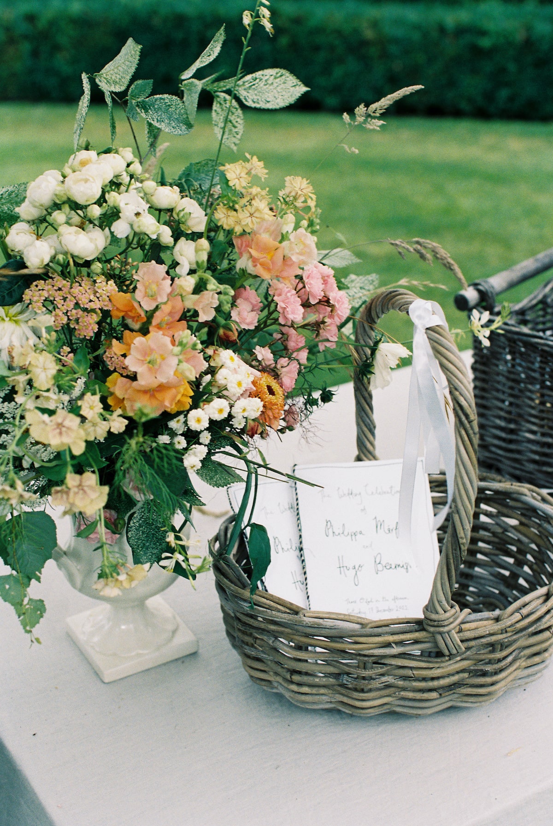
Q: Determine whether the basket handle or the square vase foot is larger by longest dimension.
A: The basket handle
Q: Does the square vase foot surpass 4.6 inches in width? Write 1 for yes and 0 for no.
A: 0
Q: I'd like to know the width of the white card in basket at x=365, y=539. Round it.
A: 6 inches
